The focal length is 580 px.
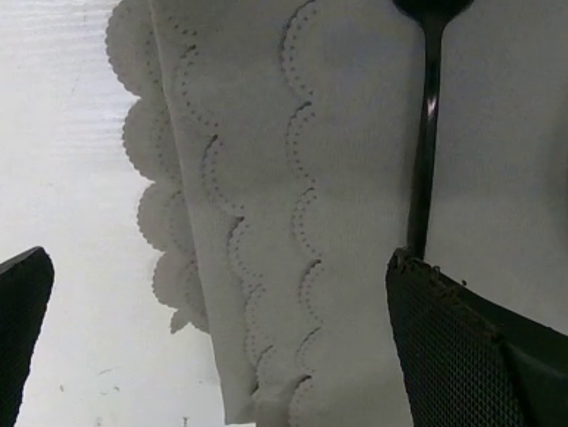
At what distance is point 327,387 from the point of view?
11.04 inches

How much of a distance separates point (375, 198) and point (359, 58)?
0.057 m

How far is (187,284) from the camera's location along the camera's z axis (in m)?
0.264

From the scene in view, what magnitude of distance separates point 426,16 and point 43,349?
0.247 metres

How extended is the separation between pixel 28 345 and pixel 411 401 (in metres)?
0.087

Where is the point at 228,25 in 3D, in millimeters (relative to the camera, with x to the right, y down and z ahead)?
(-17, -58, 176)

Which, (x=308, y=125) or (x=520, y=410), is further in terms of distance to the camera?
(x=308, y=125)

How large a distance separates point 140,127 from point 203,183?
35 mm

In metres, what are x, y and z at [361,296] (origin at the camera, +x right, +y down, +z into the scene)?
(0.033, 0.035, 0.252)

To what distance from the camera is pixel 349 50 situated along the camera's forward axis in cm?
18.8

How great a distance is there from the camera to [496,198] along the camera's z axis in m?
0.223

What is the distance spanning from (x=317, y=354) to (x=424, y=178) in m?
0.100

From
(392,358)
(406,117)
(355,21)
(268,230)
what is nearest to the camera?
(355,21)

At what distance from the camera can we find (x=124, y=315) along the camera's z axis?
11.07 inches

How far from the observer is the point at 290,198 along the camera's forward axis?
0.220 meters

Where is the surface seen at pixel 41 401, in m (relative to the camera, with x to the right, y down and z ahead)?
(-0.140, 0.109, 0.328)

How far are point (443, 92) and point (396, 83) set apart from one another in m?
0.016

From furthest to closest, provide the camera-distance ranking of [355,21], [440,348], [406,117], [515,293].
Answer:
1. [515,293]
2. [406,117]
3. [355,21]
4. [440,348]

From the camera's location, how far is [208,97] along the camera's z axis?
0.190m

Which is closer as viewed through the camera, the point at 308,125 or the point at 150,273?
the point at 308,125

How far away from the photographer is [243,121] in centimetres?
19.8

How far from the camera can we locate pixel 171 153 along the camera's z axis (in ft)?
0.731

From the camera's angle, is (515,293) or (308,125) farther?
(515,293)
